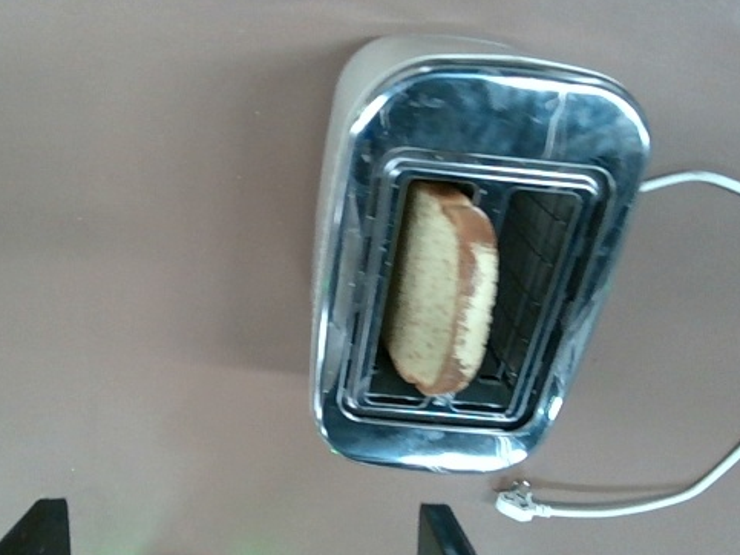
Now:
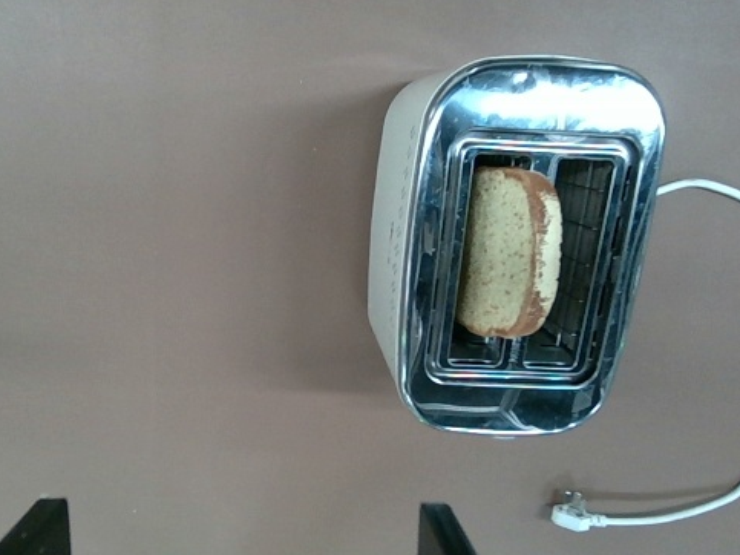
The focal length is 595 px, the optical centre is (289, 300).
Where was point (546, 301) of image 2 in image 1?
[468, 368]
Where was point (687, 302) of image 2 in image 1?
[670, 305]
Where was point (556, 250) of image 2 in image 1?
[485, 314]
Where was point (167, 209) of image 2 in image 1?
[91, 172]
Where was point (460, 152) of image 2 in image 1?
[390, 174]
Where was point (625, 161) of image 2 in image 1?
[594, 196]
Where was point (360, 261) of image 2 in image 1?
[308, 240]
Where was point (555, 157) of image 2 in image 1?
[508, 187]
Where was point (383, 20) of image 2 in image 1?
out of view
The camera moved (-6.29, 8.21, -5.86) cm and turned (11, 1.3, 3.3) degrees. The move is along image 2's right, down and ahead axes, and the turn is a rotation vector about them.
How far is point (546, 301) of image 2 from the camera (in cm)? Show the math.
In image 1: (468, 368)
Lens distortion: small
Without the rotation = (468, 368) rotated by (-11, -1.3, -3.3) degrees = (467, 476)
Shift in y = 476 − 301 = 175 px
Pixels from centre = 476 − 300 = 176 px
Depth = (focal length × move down − pixels from centre × move ahead) ÷ shift = (595 × 8.21 − 176 × (-5.86)) ÷ 175 = (4884.95 − (-1031.36)) ÷ 175 = 5916.31 ÷ 175 = 33.8 cm
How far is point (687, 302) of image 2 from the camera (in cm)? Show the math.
In image 1: (670, 305)
Lens distortion: small
Without the rotation = (670, 305) rotated by (-11, -1.3, -3.3) degrees = (660, 398)
Shift in y = 398 − 302 = 96 px
Pixels from centre = 398 − 300 = 98 px
Depth = (focal length × move down − pixels from centre × move ahead) ÷ shift = (595 × 8.21 − 98 × (-5.86)) ÷ 96 = (4884.95 − (-574.28)) ÷ 96 = 5459.23 ÷ 96 = 56.9 cm
